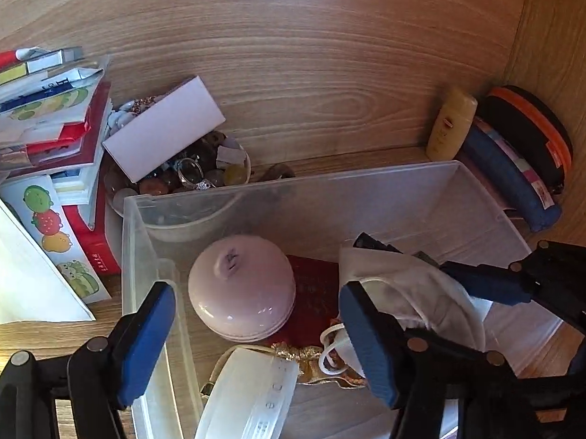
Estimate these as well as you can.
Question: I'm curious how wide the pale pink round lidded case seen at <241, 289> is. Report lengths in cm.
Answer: 6 cm

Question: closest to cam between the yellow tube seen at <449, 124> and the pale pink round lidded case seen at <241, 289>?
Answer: the pale pink round lidded case

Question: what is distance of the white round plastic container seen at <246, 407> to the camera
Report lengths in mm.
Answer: 91 mm

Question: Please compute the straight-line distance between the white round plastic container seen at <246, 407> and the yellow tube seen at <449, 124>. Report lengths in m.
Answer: 0.35 m

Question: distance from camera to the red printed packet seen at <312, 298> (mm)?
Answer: 181 mm

